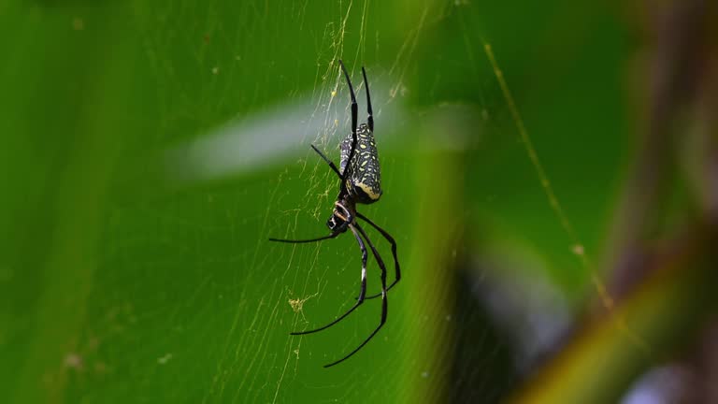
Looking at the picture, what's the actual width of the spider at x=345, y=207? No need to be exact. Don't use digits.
Forty-six millimetres

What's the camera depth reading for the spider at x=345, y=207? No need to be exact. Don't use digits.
Four hundred fifty-three millimetres

